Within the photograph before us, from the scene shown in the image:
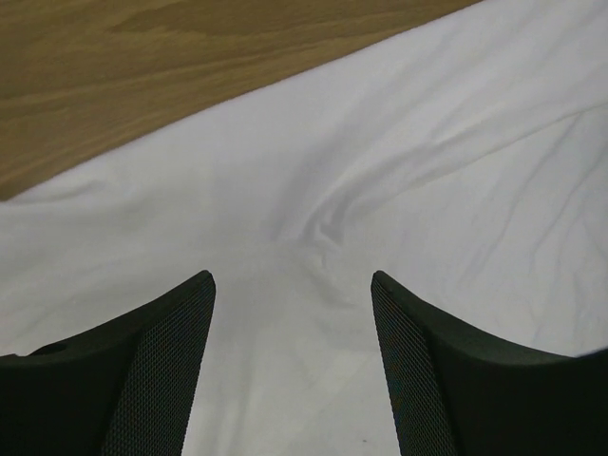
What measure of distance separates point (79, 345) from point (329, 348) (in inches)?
7.82

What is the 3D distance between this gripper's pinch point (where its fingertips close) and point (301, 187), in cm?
9.9

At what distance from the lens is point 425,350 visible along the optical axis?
84 mm

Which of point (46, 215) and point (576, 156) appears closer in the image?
point (46, 215)

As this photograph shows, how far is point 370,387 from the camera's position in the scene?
266 millimetres

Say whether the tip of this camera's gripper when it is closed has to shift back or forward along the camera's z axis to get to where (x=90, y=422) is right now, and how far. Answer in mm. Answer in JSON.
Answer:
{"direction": "back", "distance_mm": 84}

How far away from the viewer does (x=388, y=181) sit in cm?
24.6

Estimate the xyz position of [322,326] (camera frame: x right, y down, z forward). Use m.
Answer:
(0.011, 0.064, 0.253)

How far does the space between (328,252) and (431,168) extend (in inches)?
3.58

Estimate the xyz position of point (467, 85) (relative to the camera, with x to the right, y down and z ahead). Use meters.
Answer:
(0.110, -0.100, 0.252)

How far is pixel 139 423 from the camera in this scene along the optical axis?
0.275 feet

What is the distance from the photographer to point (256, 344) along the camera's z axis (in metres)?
0.244

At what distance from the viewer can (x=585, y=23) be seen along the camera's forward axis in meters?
0.268

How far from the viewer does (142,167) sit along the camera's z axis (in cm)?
21.9

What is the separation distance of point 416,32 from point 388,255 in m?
0.148

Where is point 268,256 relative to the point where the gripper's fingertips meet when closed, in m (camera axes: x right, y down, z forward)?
(-0.018, -0.003, 0.089)

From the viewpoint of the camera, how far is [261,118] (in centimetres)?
22.7

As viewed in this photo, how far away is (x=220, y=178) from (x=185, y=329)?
0.130 meters

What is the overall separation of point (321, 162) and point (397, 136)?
0.179 feet

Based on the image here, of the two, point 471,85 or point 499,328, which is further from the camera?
point 499,328

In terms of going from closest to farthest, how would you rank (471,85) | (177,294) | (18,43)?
1. (177,294)
2. (18,43)
3. (471,85)

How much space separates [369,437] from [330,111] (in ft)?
0.759

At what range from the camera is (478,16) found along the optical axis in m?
0.250

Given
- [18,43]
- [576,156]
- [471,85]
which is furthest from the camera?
[576,156]

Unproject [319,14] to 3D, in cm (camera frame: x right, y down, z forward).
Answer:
(0.8, -13.6, 23.1)

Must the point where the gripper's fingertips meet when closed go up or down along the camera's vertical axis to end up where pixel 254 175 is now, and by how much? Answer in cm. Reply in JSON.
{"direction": "up", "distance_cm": 5.4}
